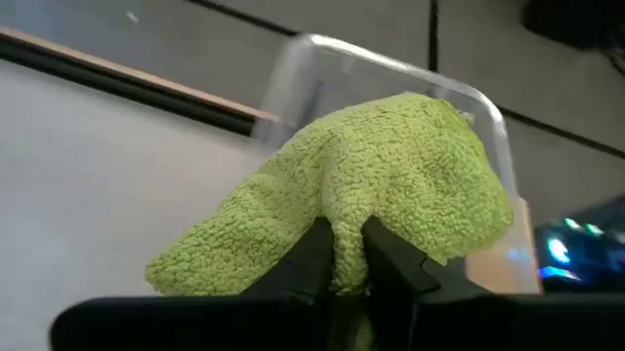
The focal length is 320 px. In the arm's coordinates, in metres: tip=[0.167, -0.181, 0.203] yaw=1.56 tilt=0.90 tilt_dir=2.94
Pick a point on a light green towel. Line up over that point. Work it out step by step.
Light green towel: at (391, 185)
Spot straight below the gripper: (347, 230)
Gap right in the image ≈ 0.013 m
Gap up in the image ≈ 0.014 m
Image right, in the arm's axes = (cos(yaw), sin(yaw)) = (cos(1.56), sin(1.56)) = (0.011, 1.000)
Image up, in the arm's axes = (-sin(yaw), cos(yaw)) = (-1.000, 0.011)
Move = gap right · image right + gap up · image up = 0.013 · (0.011, 1.000) + 0.014 · (-1.000, 0.011) = (-0.014, 0.013) m
Goal = tip + move = (0.167, -0.181) + (-0.014, 0.013) = (0.153, -0.168) m
Length of the move = √((-0.014)² + 0.013²) = 0.019 m
Already lined up (within 0.02 m)? 0.019 < 0.02, so yes
